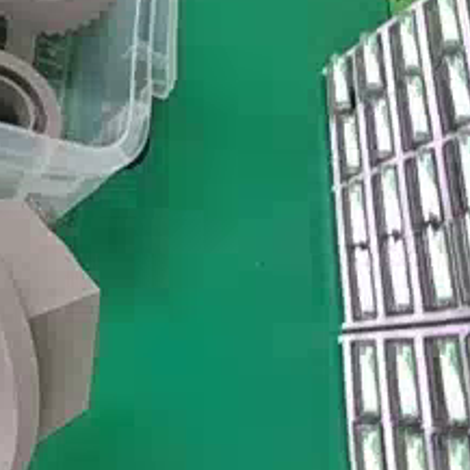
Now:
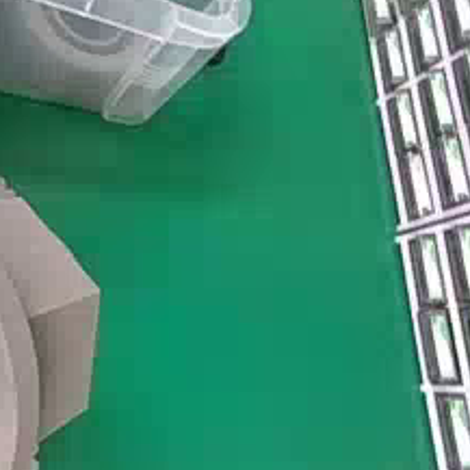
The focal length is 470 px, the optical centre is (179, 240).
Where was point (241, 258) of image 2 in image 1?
[156, 366]
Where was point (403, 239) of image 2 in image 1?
[346, 339]
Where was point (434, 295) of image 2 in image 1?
[369, 407]
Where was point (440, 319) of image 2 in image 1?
[373, 436]
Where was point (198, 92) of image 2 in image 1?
[127, 182]
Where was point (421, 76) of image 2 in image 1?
[373, 171]
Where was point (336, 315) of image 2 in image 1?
[261, 425]
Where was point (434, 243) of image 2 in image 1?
[373, 351]
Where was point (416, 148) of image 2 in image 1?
[365, 244]
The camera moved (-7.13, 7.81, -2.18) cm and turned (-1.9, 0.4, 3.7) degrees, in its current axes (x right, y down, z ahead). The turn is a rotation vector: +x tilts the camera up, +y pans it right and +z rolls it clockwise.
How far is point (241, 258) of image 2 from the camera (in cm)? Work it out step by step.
In image 1: (156, 366)
Lens distortion: small
Without the rotation = (156, 366) rotated by (1.9, -0.4, -3.7) degrees = (161, 351)
Disparity in y = 351 - 258 = 93 px
Pixels from centre = 351 - 240 = 111 px
Depth = (focal length * move down - pixels from centre * move ahead) / disparity = (470 * 7.81 - 111 * (-2.18)) / 93 = (3670.7 - (-241.98)) / 93 = 3912.68 / 93 = 42.1 cm
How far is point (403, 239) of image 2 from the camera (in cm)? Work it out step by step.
In image 1: (346, 339)
Lens distortion: small
Without the rotation = (346, 339) rotated by (1.9, -0.4, -3.7) degrees = (347, 312)
Disparity in y = 312 - 239 = 73 px
Pixels from centre = 312 - 240 = 72 px
Depth = (focal length * move down - pixels from centre * move ahead) / disparity = (470 * 7.81 - 72 * (-2.18)) / 73 = (3670.7 - (-156.96)) / 73 = 3827.66 / 73 = 52.4 cm
